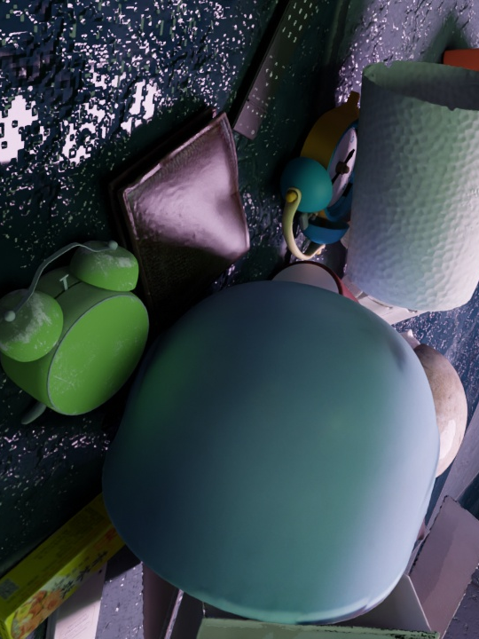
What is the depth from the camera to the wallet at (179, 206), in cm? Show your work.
Edges: (212, 108), (155, 329)
Real size parallel to the image plane ≈ 14.5 cm
Apparent size = √((212 - 155)² + (329 - 108)²) = 228 px
Focal length ≈ 810 px
Distance from the camera = focal length × real size / apparent size = 810 × 14.5 / 228 = 51.5 cm
